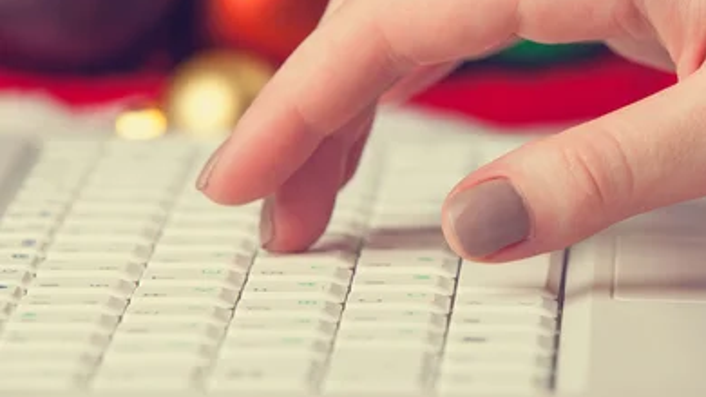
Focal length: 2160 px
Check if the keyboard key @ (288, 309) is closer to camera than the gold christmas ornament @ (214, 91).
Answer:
yes
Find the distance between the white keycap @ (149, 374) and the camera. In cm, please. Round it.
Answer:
34 centimeters
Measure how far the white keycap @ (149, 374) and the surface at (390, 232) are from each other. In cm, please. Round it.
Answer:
7 centimeters
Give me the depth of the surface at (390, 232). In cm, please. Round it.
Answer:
40 centimeters
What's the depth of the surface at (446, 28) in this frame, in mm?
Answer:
384 millimeters
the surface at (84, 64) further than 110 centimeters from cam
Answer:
no
